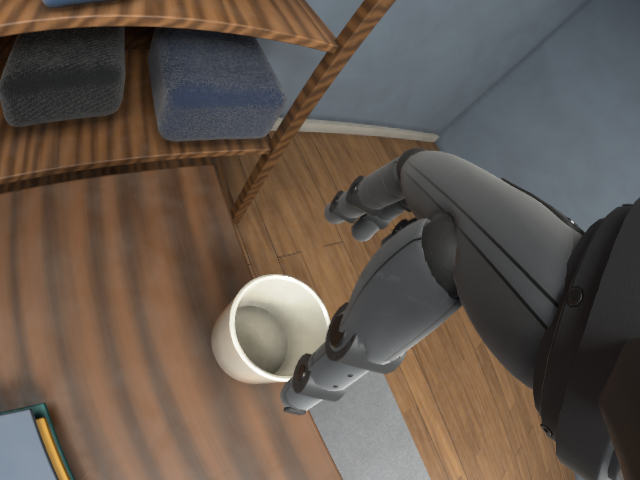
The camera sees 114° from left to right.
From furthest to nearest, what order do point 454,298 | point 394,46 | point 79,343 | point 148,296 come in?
point 394,46
point 148,296
point 79,343
point 454,298

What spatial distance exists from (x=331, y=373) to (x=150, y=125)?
0.920m

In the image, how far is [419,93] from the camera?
6.617ft

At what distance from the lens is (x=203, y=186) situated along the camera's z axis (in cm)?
36.9

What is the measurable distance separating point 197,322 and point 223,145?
28.41 inches

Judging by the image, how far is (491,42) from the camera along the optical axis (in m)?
1.668

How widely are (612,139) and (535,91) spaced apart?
0.722 metres

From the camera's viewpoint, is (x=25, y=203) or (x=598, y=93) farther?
(x=598, y=93)

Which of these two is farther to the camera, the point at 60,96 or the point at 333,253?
the point at 333,253

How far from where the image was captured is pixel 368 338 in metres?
0.098

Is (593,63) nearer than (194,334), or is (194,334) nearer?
(194,334)

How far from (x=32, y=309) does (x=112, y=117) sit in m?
0.744

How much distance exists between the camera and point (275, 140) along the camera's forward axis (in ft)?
3.137

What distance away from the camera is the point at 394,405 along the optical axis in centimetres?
130.2

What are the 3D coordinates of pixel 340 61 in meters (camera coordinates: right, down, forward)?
(0.051, -0.441, 0.711)

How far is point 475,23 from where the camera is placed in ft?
4.778

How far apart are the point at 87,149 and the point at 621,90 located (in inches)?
117.16

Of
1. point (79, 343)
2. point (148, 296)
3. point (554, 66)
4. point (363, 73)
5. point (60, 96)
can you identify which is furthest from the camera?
point (554, 66)

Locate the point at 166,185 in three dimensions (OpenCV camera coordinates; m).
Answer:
(-0.180, -0.064, 0.343)

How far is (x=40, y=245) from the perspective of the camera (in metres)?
0.237

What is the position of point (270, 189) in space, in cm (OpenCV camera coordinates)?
(-24.1, -24.6, 154.2)

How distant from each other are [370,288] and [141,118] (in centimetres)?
94.8

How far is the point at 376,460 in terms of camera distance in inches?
44.48
